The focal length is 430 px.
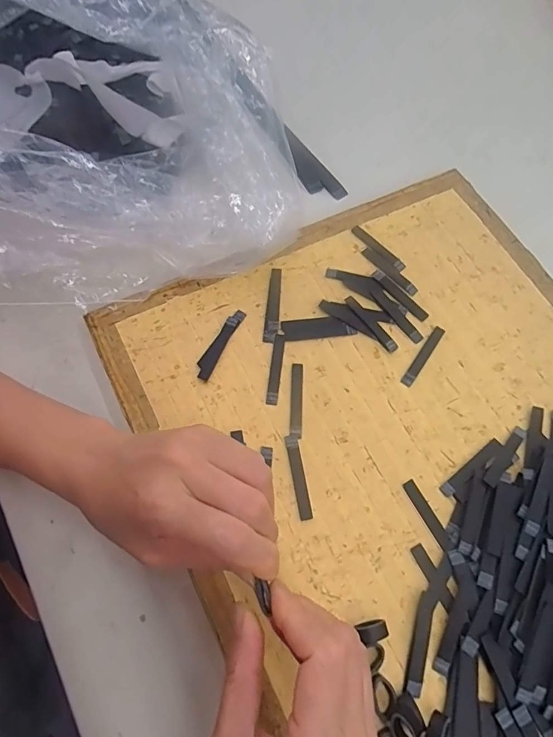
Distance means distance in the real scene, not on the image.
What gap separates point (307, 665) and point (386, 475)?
158 mm

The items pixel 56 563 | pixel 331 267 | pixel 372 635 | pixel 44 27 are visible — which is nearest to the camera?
pixel 372 635

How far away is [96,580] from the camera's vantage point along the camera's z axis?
0.296 m

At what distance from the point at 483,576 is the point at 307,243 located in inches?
11.68

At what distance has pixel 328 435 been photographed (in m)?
0.328

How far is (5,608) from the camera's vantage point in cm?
36.0

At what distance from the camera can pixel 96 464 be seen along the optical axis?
0.252 meters

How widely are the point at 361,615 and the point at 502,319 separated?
0.266 meters

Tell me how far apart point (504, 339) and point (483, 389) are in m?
0.053

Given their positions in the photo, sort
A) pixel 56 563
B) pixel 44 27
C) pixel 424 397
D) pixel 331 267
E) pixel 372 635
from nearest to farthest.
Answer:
pixel 372 635, pixel 56 563, pixel 424 397, pixel 331 267, pixel 44 27

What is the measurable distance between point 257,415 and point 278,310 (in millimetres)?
92

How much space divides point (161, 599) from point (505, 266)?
0.398m

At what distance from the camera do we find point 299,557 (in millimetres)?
296

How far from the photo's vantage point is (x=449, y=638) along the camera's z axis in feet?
0.914

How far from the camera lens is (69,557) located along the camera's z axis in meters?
0.298

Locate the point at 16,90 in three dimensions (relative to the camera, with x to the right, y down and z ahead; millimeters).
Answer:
(-263, -281, 432)

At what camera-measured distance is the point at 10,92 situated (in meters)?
0.433

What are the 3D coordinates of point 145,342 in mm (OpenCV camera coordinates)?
(-107, -21, 349)

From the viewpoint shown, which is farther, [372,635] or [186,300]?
[186,300]

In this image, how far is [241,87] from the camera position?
1.216 feet

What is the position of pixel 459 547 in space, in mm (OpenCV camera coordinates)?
(126, 124, 295)

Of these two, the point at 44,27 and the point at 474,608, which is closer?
the point at 474,608

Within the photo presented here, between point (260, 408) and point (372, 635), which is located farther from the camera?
point (260, 408)
